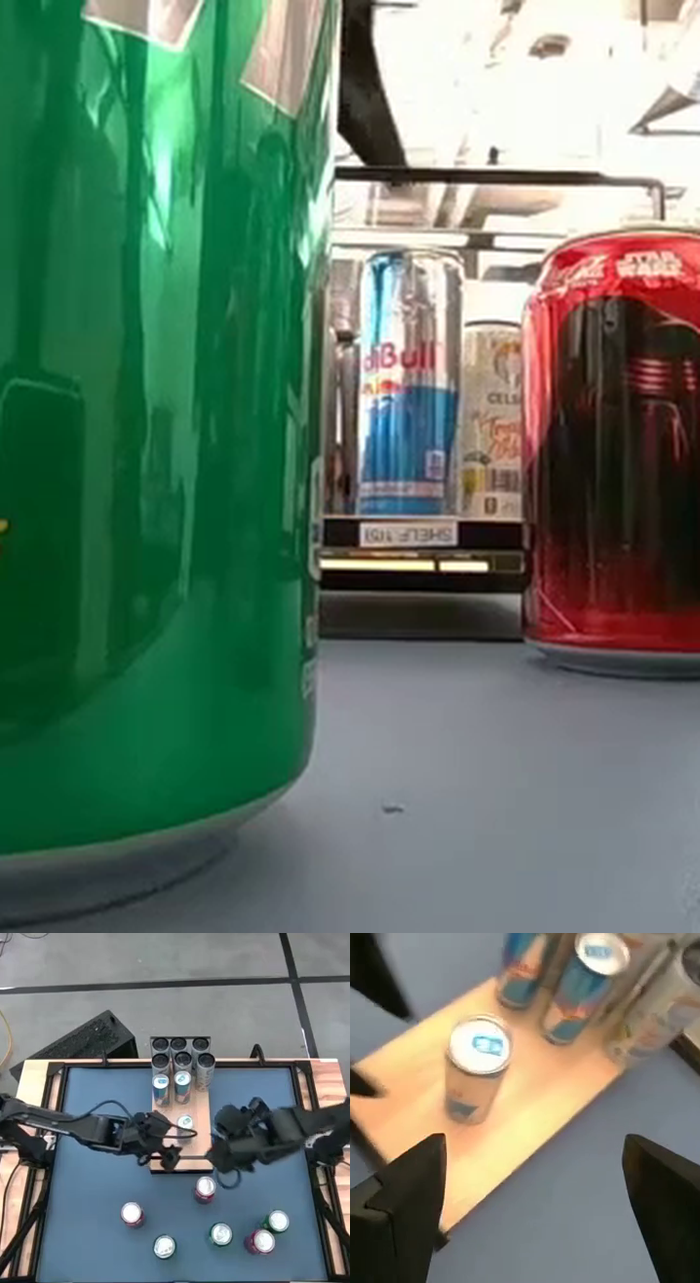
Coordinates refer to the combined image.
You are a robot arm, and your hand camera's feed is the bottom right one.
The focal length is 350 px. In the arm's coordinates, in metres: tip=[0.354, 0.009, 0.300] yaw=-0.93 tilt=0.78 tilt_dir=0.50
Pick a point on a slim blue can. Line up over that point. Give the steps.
Slim blue can: pixel (477, 1068)
Where the gripper would land: (476, 1216)
Offset right in the image ≈ -0.014 m
Offset up in the image ≈ 0.087 m
Image right, in the arm's axes = (cos(yaw), sin(yaw)) = (cos(-0.93), sin(-0.93)) = (0.598, -0.802)
Image up, in the arm's axes = (-sin(yaw), cos(yaw)) = (0.802, 0.598)
Move = offset right × image right + offset up × image up = -0.014 × (0.598, -0.802) + 0.087 × (0.802, 0.598) = (0.061, 0.063) m
Goal = tip + move = (0.354, 0.009) + (0.061, 0.063) = (0.415, 0.072) m
Distance to move = √(0.061² + 0.063²) = 0.088 m
Already lined up (within 0.02 m)? 0.088 ≥ 0.02, so no
